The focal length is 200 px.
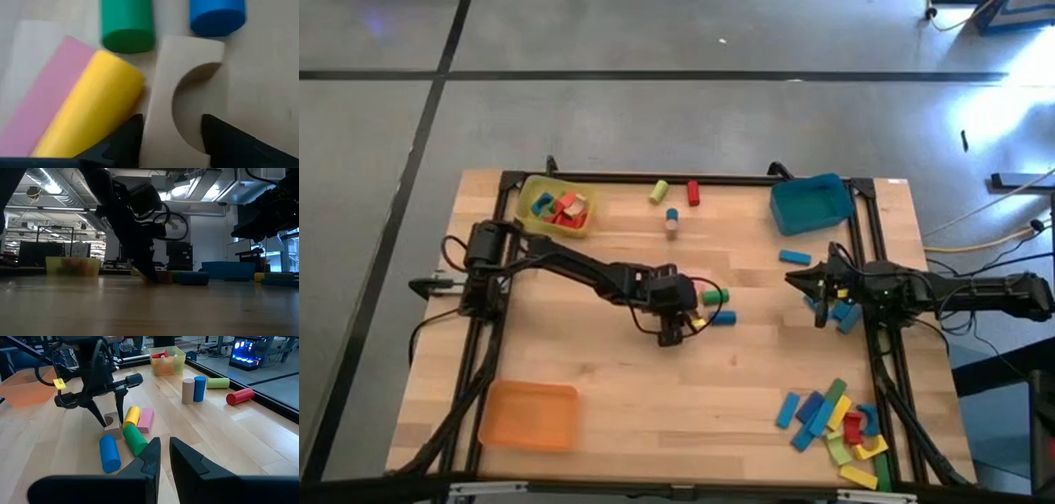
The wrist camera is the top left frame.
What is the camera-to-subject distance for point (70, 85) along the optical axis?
10.3 cm

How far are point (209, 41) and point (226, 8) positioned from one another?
2.0cm

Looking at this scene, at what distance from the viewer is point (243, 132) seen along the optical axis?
0.260ft

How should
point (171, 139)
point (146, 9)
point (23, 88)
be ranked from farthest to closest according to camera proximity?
point (23, 88), point (146, 9), point (171, 139)

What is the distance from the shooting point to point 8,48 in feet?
0.42

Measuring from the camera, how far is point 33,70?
0.408 ft

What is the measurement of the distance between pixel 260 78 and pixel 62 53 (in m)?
0.11

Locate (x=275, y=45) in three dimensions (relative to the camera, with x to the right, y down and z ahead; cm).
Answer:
(7.5, -2.3, 11.6)

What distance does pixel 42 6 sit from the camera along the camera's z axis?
13.5cm

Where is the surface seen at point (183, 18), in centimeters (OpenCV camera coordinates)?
(2.2, -4.1, 12.4)

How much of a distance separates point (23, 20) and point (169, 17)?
99 mm

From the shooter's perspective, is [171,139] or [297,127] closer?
[171,139]

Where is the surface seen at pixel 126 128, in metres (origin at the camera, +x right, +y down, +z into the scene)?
(-0.010, 0.019, 0.084)

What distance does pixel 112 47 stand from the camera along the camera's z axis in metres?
0.11

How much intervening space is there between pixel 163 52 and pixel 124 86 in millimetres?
23

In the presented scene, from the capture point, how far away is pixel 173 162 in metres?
0.08

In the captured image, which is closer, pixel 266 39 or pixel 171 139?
pixel 171 139

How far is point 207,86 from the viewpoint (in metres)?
0.11

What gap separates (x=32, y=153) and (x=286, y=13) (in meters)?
0.17

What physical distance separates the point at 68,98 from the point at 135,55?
0.05 meters

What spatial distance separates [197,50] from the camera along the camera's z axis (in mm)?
87

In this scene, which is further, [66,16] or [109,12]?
[66,16]

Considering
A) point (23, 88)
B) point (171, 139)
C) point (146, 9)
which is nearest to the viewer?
point (171, 139)
